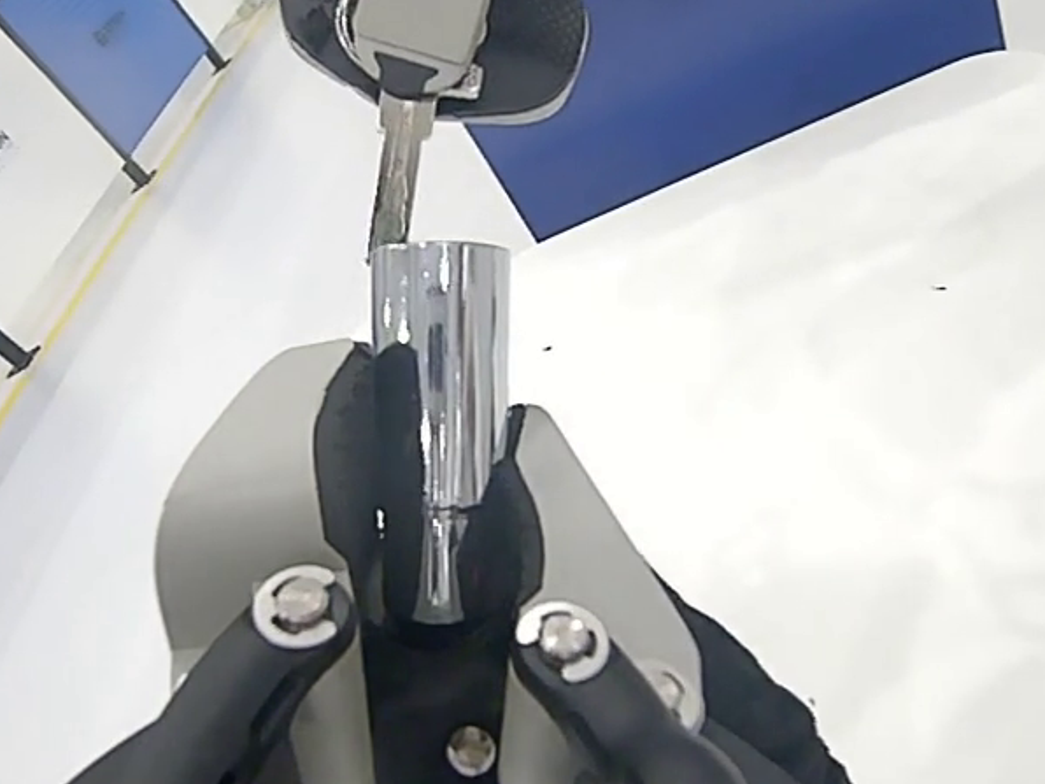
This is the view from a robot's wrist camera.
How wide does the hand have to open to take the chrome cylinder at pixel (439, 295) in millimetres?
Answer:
17 mm
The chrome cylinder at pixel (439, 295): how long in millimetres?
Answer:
That's around 52 mm.
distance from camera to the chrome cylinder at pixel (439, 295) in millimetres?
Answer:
Estimated at 116 mm.
